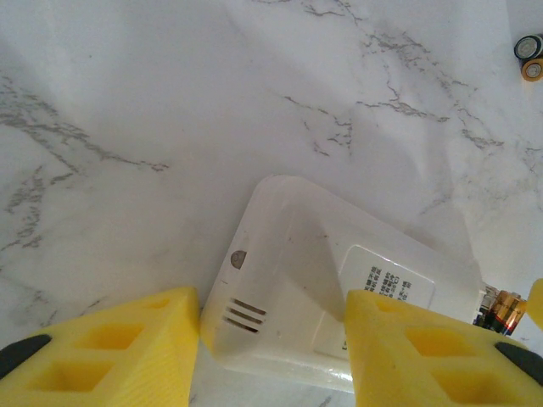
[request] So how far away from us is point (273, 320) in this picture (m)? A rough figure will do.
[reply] 0.09 m.
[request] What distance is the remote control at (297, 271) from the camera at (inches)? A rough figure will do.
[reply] 3 in.
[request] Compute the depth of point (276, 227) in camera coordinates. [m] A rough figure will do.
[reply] 0.09 m.
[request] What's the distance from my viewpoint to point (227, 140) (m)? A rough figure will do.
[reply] 0.09 m.
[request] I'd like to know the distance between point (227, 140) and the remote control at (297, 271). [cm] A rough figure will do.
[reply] 4 cm.
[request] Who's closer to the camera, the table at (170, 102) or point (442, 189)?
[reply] The table at (170, 102).
